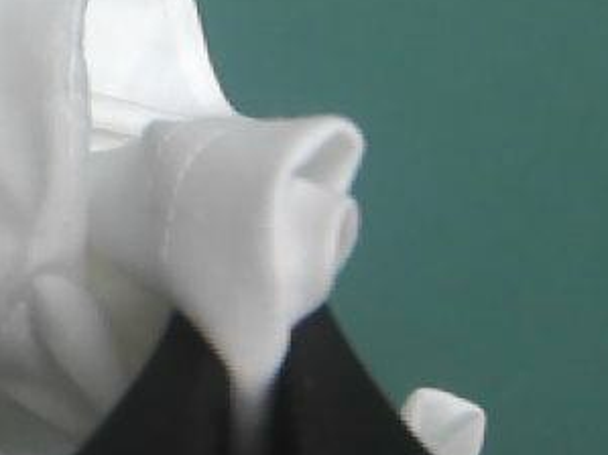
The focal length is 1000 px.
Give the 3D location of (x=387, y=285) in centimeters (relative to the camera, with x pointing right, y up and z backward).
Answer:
(3.0, -2.1, -37.3)

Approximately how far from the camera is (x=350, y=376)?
3.92 inches

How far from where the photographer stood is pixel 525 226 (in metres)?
0.39

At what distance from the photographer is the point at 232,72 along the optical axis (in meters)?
0.36

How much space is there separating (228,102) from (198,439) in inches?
10.60

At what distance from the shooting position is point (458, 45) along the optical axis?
38.2cm

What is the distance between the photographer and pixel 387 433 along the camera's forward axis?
3.56 inches

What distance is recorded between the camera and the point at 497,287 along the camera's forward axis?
0.38m

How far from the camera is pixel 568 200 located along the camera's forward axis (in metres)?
0.39

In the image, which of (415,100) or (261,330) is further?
(415,100)

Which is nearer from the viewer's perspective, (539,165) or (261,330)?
(261,330)

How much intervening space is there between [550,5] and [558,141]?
5.3 centimetres

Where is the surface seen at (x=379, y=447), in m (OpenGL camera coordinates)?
(0.006, -0.018, -0.088)

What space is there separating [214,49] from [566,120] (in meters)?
0.14

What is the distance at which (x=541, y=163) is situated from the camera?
1.280 feet

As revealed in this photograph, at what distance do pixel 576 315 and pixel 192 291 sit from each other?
299mm

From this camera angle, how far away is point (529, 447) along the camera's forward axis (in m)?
0.39

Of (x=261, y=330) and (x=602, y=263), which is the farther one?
(x=602, y=263)

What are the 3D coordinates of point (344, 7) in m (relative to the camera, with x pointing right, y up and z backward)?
(0.015, 0.082, -0.370)

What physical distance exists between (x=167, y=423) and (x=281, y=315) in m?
0.02
